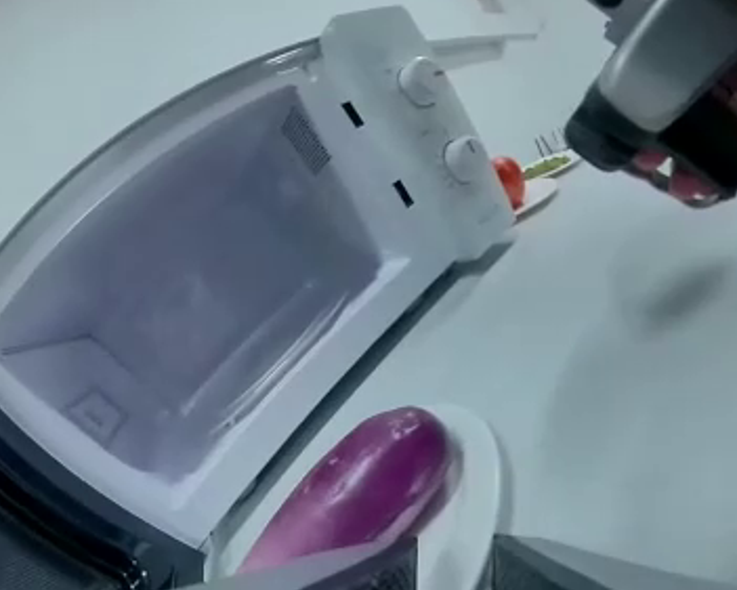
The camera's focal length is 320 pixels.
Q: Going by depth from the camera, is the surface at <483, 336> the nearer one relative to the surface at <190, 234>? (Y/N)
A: Y
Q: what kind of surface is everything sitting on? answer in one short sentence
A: everything is sitting on a plain, pale white surface.
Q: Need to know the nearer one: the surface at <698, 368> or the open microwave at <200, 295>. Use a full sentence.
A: The surface at <698, 368> and the open microwave at <200, 295> differ in depth, and the closer of them is the surface at <698, 368>.
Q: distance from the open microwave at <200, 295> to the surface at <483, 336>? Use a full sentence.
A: The real-world distance between the open microwave at <200, 295> and the surface at <483, 336> is approximately 16.4 inches.
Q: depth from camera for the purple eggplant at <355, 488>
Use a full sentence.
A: From the lens, the purple eggplant at <355, 488> is about 4.8 inches away.
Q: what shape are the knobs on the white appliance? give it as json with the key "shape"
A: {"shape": "round"}
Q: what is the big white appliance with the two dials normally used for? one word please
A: heating
